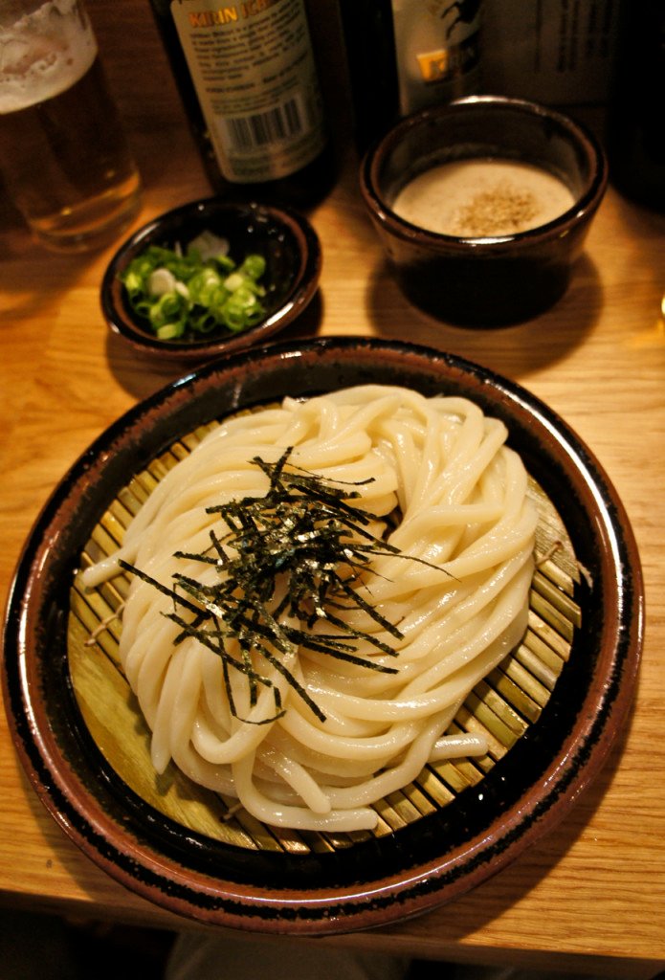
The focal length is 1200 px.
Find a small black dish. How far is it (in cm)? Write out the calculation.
Pixel: (244, 239)
Edge pixels: (102, 312), (319, 241)
Span in pixels = √((319 - 102)² + (312 - 241)²) = 228 px
Real span ≈ 10.4 cm
Distance from the camera = focal length × real span / span in pixels = 1200 × 10.4 / 228 = 54.7 cm
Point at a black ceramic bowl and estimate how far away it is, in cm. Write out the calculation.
Pixel: (488, 257)
Edge pixels: (449, 321), (521, 100)
Span in pixels = √((521 - 449)² + (321 - 100)²) = 232 px
Real span ≈ 9.8 cm
Distance from the camera = focal length × real span / span in pixels = 1200 × 9.8 / 232 = 50.7 cm
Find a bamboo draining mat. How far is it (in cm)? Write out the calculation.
Pixel: (401, 808)
Edge pixels: (76, 694), (553, 682)
Span in pixels = √((553 - 76)² + (694 - 682)²) = 477 px
Real span ≈ 16.4 cm
Distance from the camera = focal length × real span / span in pixels = 1200 × 16.4 / 477 = 41.3 cm
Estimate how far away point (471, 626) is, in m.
0.410
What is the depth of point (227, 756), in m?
0.391
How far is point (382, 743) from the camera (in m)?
0.396
